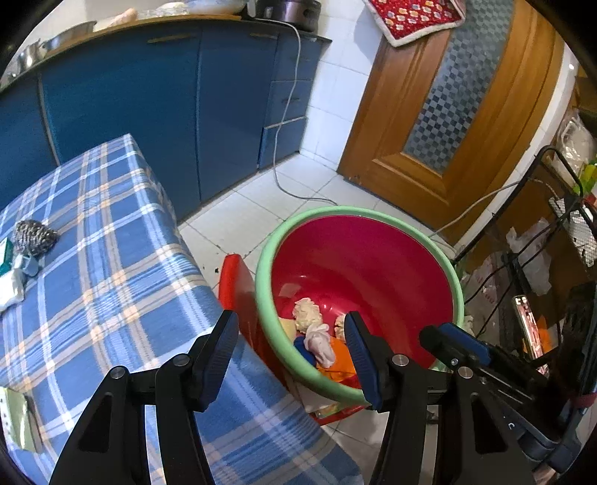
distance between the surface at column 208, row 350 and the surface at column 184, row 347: 2.9 in
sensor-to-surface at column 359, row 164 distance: 46.7 in
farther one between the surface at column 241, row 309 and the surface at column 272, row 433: the surface at column 241, row 309
